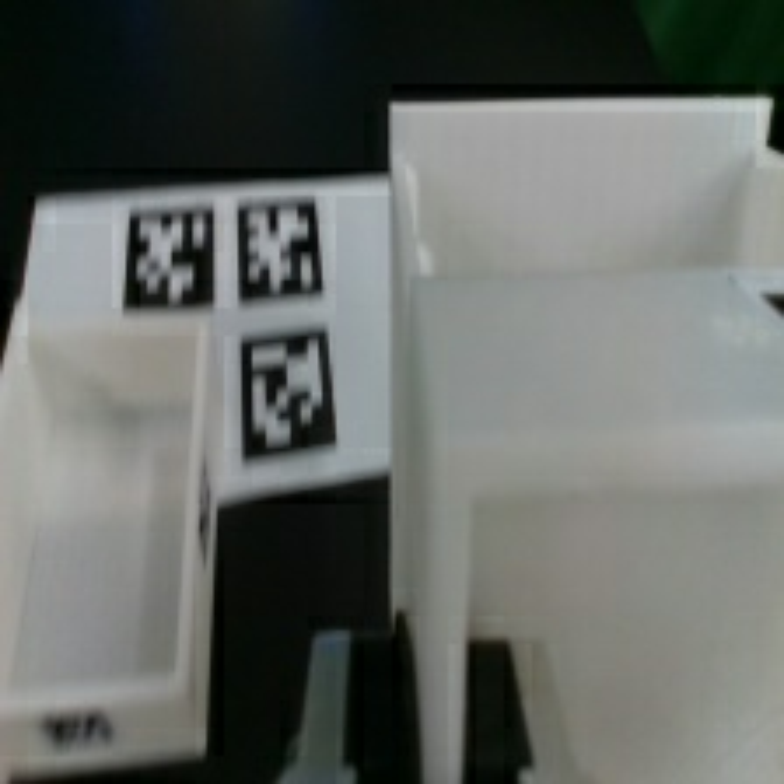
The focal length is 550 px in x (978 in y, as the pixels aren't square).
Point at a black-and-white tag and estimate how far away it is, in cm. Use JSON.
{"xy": [288, 383], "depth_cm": 30.4}
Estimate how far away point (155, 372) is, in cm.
29.2
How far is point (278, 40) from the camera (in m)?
0.437
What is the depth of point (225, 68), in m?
0.416
